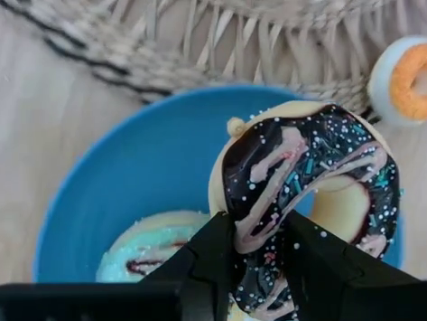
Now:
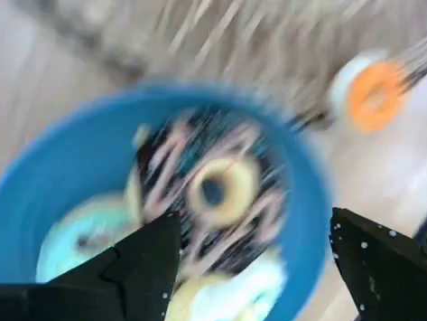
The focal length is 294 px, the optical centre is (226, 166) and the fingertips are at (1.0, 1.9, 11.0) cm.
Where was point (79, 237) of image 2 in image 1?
[127, 262]
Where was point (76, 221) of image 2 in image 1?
[124, 246]
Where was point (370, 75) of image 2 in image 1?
[415, 57]
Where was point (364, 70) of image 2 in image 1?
[407, 52]
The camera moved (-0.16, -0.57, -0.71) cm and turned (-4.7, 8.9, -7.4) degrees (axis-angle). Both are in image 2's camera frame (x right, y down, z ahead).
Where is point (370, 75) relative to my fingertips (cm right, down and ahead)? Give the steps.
Same point in image 1: (415, 57)
Lens distortion: small
Without the rotation = (415, 57) rotated by (4.7, -8.9, 7.4) degrees = (373, 61)
Shift in y = 61 - 75 = -14 px
Pixels from centre = 61 - 166 = -105 px
Depth = (focal length × move down - pixels from centre × move ahead) / shift = (294 × (-0.57) - (-105) × (-0.71)) / (-14) = (-167.58 - 74.55) / (-14) = -242.13 / (-14) = 17.3 cm
Right of the camera = (x - centre x) × depth / focal length = (370 - 226) × 17.3 / 294 = 8.5 cm
Down from the camera = (y - centre y) × depth / focal length = (75 - 166) × 17.3 / 294 = -5.4 cm
Offset = (right, down, depth) - fingertips = (8.5, -5.4, 17.3) - (1.0, 1.9, 11.0) = (7.5, -7.3, 6.3) cm
Between the fingers? no
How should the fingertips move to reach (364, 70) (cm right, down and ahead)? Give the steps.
Same point in image 1: (407, 52)
Lens distortion: small
Without the rotation = (407, 52) rotated by (4.7, -8.9, 7.4) degrees = (367, 55)
Shift in y = 55 - 70 = -15 px
Pixels from centre = 55 - 166 = -111 px
Depth = (focal length × move down - pixels from centre × move ahead) / shift = (294 × (-0.57) - (-111) × (-0.71)) / (-15) = (-167.58 - 78.81) / (-15) = -246.39 / (-15) = 16.4 cm
Right of the camera = (x - centre x) × depth / focal length = (364 - 226) × 16.4 / 294 = 7.7 cm
Down from the camera = (y - centre y) × depth / focal length = (70 - 166) × 16.4 / 294 = -5.4 cm
Offset = (right, down, depth) - fingertips = (7.7, -5.4, 16.4) - (1.0, 1.9, 11.0) = (6.7, -7.3, 5.4) cm
Between the fingers? no
